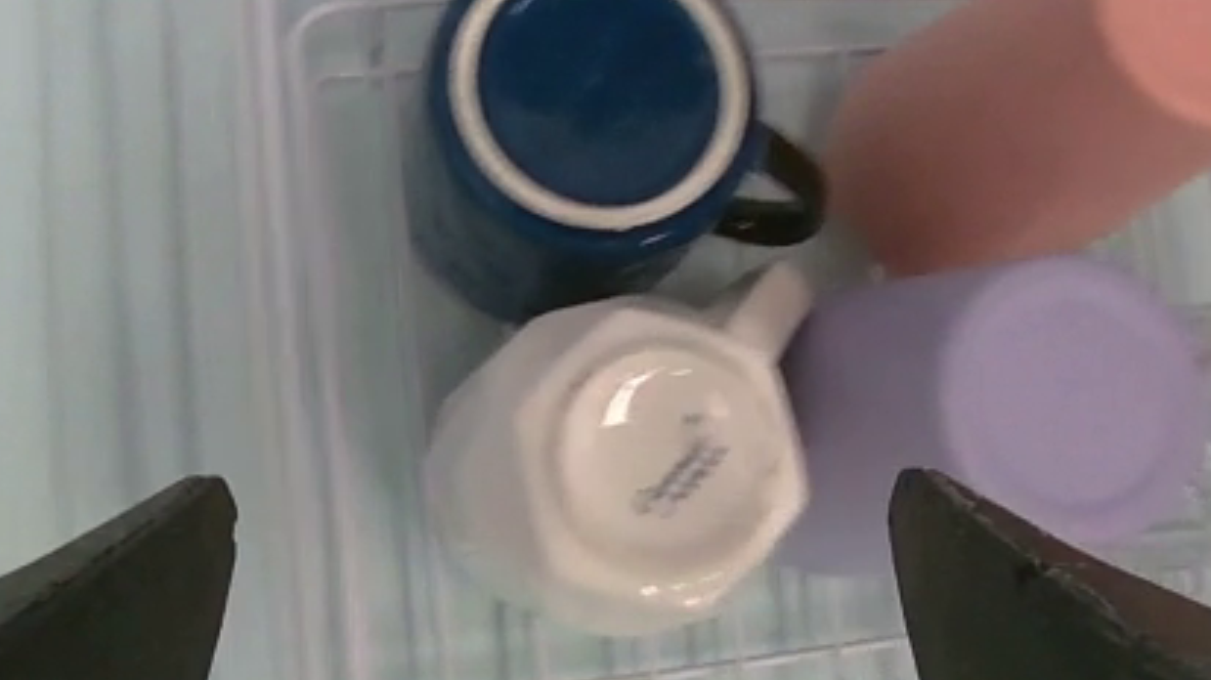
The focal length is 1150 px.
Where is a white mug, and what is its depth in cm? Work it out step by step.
Pixel: (617, 464)
Edge pixels: (600, 304), (666, 626)
Span in the image = √((666 - 600)² + (626 - 304)²) = 329 px
Real span ≈ 6.8 cm
Depth = focal length × real span / span in the image = 1150 × 6.8 / 329 = 23.8 cm
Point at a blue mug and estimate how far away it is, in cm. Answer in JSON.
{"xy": [593, 136], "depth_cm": 27.2}
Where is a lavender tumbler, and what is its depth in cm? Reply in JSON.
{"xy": [1036, 382], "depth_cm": 23.0}
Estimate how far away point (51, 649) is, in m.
0.10
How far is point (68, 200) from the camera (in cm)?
34.5
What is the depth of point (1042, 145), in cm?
28.0
